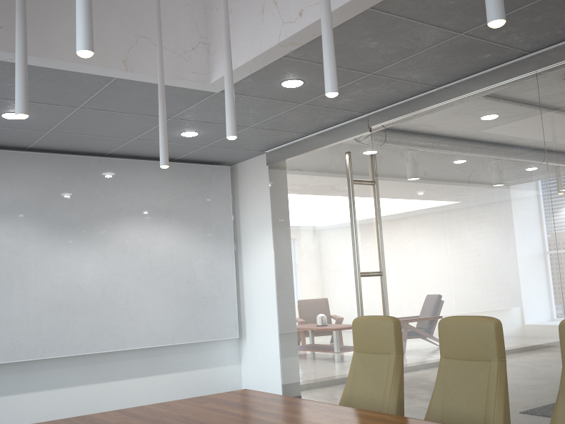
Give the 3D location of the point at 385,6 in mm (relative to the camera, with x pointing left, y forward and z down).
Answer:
(-703, 4355, -1402)

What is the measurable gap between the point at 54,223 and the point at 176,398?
2.87m

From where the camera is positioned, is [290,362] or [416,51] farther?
[290,362]

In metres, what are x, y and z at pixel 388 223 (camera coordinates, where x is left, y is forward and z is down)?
(-1.13, 6.85, 0.12)

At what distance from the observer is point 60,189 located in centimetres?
772

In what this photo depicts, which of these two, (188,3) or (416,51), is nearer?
(416,51)

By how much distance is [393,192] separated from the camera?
6796 millimetres

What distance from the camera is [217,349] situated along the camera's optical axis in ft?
29.4

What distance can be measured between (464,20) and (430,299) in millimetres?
2831

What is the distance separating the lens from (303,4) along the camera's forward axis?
181 inches

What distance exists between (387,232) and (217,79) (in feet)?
8.36

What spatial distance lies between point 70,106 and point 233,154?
2998 mm

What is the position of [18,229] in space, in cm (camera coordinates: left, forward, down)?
(312, 736, 21)

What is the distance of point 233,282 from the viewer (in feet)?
29.6

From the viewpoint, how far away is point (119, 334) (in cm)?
793

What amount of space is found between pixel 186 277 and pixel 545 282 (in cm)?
475

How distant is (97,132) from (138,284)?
214cm

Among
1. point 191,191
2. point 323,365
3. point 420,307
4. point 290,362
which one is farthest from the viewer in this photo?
point 191,191

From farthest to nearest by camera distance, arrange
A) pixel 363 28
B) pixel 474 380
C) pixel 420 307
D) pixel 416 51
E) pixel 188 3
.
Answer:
pixel 420 307
pixel 188 3
pixel 416 51
pixel 363 28
pixel 474 380

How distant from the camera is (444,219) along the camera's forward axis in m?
6.25

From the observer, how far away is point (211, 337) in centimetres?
870

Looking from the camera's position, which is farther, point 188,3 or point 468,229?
point 468,229

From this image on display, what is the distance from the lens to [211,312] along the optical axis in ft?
28.7
